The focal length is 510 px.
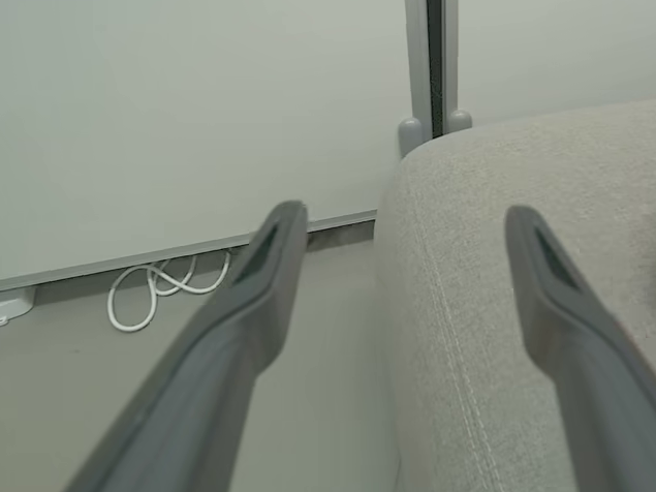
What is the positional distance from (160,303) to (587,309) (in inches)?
34.59

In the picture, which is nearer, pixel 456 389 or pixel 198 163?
pixel 456 389

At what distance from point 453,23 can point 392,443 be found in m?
0.56

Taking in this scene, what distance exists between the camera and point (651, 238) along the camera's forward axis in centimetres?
30.0

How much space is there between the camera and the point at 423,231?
396mm

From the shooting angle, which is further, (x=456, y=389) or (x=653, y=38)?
(x=653, y=38)

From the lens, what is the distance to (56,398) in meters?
0.78

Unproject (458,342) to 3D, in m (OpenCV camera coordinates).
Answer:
(0.079, 0.059, 0.305)

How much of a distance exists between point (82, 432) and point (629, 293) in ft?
2.29

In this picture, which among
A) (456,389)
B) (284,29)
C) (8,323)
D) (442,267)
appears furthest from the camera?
(8,323)

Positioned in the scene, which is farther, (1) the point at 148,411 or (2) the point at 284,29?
(2) the point at 284,29

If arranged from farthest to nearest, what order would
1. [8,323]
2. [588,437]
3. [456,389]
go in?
[8,323]
[456,389]
[588,437]

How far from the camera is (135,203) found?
81.5 cm

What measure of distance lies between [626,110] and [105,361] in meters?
0.78

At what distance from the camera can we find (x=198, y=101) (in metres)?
0.72

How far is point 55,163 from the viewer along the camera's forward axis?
0.76m

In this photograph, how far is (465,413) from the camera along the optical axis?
0.906 ft

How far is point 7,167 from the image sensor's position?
761mm

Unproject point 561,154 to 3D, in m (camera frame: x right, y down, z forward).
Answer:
(0.198, -0.077, 0.402)

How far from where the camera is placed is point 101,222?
2.729ft

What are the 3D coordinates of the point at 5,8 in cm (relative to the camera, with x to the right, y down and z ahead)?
(-38.5, -28.5, 63.0)

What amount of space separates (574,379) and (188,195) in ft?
2.60
